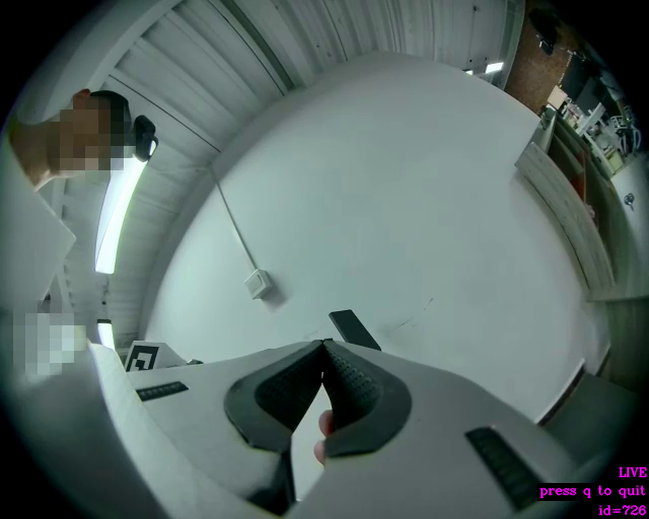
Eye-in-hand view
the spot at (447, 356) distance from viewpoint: 0.336 m.
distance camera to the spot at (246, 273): 0.628 m.
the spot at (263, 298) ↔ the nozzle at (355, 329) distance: 0.388 m.
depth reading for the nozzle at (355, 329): 0.367 m.
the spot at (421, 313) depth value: 0.390 m.
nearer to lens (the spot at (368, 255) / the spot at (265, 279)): The spot at (368, 255).
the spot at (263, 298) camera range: 0.578 m.
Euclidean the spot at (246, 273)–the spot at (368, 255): 0.509 m.
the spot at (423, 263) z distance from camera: 0.411 m.
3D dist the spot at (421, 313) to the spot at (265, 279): 0.538 m.
